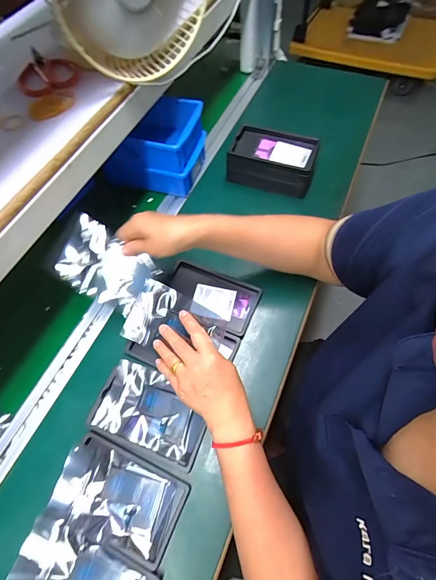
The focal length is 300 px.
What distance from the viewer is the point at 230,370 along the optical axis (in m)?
0.383

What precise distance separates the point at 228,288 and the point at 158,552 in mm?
364

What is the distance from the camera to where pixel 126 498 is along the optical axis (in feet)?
1.266

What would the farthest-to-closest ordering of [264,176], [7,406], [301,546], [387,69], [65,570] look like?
[387,69] → [264,176] → [7,406] → [65,570] → [301,546]

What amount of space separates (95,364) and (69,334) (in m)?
0.081

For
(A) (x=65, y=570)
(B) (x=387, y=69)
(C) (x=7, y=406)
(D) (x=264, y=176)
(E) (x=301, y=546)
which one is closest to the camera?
(E) (x=301, y=546)

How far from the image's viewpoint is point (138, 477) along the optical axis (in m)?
0.396

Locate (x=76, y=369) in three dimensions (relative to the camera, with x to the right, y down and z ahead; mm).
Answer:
(-226, 127, 484)

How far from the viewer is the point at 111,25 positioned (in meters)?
0.390

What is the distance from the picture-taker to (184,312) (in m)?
0.422

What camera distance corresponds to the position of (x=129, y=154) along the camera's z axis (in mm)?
559

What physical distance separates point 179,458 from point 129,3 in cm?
56.0

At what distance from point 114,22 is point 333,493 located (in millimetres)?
576

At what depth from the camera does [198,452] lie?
0.411 meters

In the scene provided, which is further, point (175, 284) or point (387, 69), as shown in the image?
point (387, 69)

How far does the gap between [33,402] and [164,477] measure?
9.07 inches

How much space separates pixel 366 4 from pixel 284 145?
192.7cm

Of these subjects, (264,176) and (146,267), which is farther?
(264,176)

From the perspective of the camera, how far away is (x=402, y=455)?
22.6 cm

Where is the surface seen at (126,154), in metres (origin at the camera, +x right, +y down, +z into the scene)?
(-0.169, -0.252, 0.561)

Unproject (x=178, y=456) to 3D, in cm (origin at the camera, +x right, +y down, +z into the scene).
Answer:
(-5.4, 22.4, 40.8)

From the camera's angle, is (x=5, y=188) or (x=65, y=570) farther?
(x=5, y=188)

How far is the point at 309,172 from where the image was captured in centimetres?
55.0
